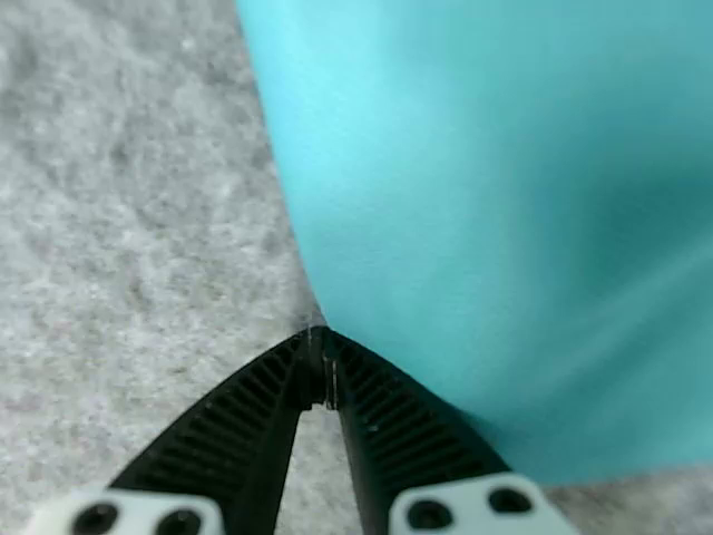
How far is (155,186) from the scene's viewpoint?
0.115m

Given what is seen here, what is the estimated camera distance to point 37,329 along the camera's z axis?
13.2 cm

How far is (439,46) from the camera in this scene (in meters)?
0.098

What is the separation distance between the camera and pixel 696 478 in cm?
15.0

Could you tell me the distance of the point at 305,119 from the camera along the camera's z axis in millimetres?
104

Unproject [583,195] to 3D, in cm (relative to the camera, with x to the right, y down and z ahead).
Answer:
(5.0, -1.4, 10.6)

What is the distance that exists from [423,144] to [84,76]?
0.235 feet

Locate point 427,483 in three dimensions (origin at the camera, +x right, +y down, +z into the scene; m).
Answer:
(0.014, 0.036, 0.082)

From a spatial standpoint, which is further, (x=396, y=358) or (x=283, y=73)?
(x=396, y=358)

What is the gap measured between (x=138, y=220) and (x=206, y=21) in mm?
47

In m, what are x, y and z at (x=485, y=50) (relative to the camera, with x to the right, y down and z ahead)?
(0.027, -0.040, 0.098)

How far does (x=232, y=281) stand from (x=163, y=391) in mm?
39

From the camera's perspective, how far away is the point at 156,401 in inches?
5.41

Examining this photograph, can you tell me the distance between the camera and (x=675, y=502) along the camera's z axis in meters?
0.154

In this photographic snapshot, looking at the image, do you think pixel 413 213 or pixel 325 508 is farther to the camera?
pixel 325 508

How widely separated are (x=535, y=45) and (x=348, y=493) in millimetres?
130

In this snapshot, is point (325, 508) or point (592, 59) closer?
point (592, 59)

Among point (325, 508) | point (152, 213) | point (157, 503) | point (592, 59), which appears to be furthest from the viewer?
point (325, 508)

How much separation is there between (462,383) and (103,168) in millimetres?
100

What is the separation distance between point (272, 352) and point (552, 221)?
0.068 m

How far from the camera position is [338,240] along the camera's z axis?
115 millimetres

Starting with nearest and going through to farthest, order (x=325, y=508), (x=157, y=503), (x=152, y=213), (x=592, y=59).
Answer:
(x=157, y=503)
(x=592, y=59)
(x=152, y=213)
(x=325, y=508)

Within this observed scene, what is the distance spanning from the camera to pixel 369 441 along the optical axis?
0.298ft
